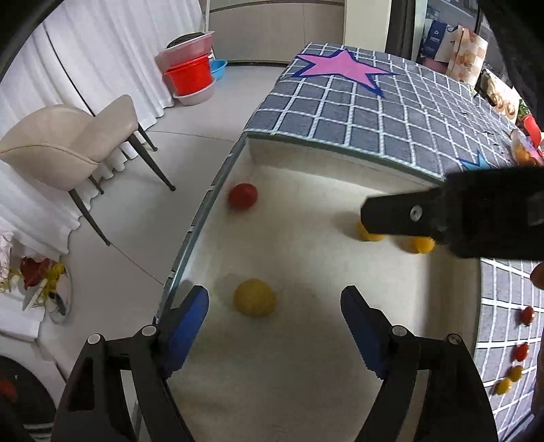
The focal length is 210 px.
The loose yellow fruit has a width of 0.026 meters.
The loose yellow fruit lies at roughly 0.117 meters from the camera.
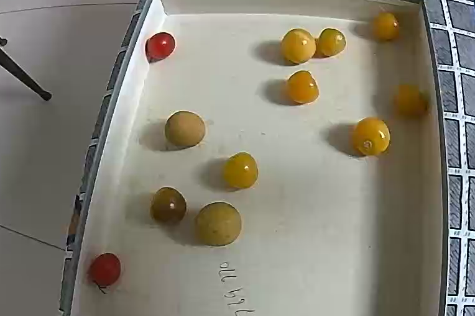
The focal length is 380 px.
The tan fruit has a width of 0.026 meters.
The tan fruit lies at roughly 0.231 meters from the camera.
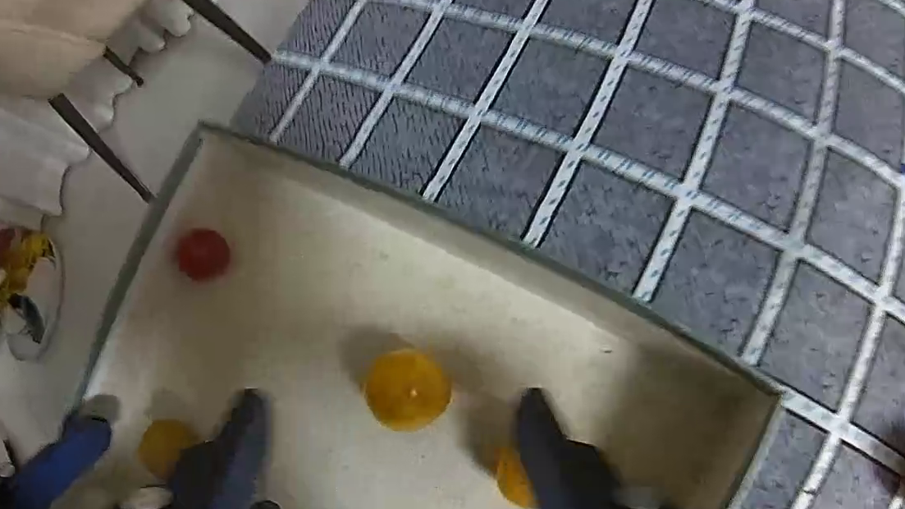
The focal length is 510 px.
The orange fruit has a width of 0.025 meters.
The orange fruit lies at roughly 0.135 meters from the camera.
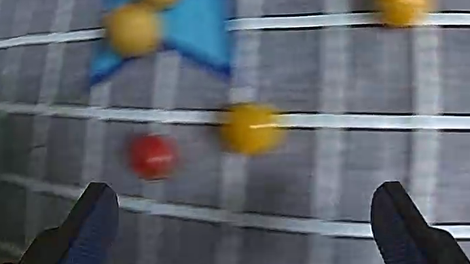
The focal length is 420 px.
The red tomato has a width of 0.021 meters.
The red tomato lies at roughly 0.172 meters from the camera.
